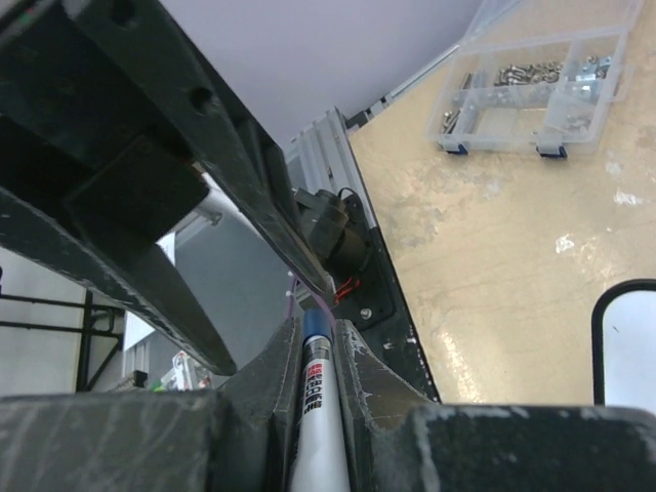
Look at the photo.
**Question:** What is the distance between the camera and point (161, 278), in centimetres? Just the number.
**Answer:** 17.6

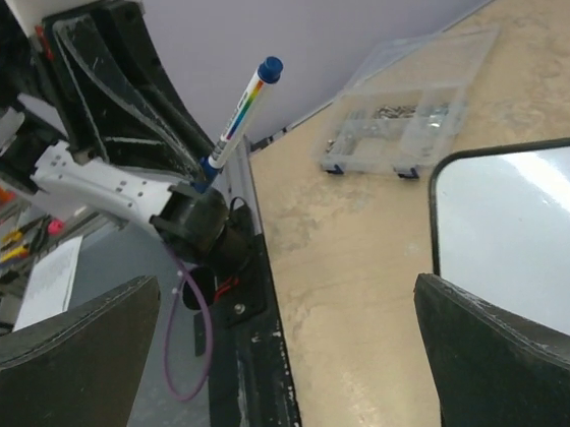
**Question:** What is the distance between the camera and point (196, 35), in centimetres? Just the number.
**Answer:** 69.3

